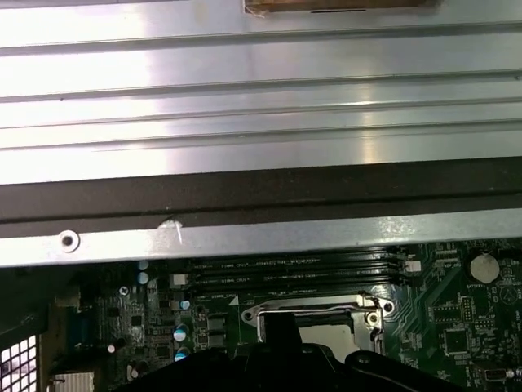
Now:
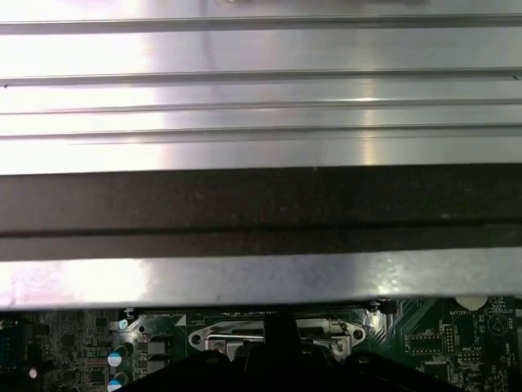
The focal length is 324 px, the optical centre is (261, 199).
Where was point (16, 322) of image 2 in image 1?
[91, 307]
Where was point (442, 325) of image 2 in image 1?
[460, 297]
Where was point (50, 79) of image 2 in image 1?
[103, 92]
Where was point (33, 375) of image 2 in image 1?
[111, 350]
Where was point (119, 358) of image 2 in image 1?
[183, 334]
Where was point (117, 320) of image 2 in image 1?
[180, 301]
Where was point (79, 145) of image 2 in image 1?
[131, 150]
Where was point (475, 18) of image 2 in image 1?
[480, 26]
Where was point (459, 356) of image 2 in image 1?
[476, 323]
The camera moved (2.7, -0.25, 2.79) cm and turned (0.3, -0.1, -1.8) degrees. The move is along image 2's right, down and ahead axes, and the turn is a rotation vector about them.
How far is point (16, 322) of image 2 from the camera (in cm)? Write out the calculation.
Same point in image 1: (91, 307)
Lens distortion: small
Corrected for the turn = (91, 307) rotated by (-0.3, 0.1, 1.8) degrees = (88, 303)
Disparity in x = 88 - 16 = 72 px
Pixels from centre = 88 - 261 = -173 px
Depth = (focal length * move right - pixels from centre * move ahead) / disparity = (324 * 2.7 - (-173) * 2.79) / 72 = (874.8 - (-482.67)) / 72 = 1357.47 / 72 = 18.9 cm
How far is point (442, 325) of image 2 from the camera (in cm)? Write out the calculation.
Same point in image 1: (460, 297)
Lens distortion: small
Corrected for the turn = (460, 297) rotated by (-0.3, 0.1, 1.8) degrees = (458, 305)
Disparity in y = 305 - 325 = -20 px
Pixels from centre = 305 - 199 = 106 px
Depth = (focal length * move down - pixels from centre * move ahead) / disparity = (324 * (-0.25) - 106 * 2.79) / (-20) = (-81 - 295.74) / (-20) = -376.74 / (-20) = 18.8 cm
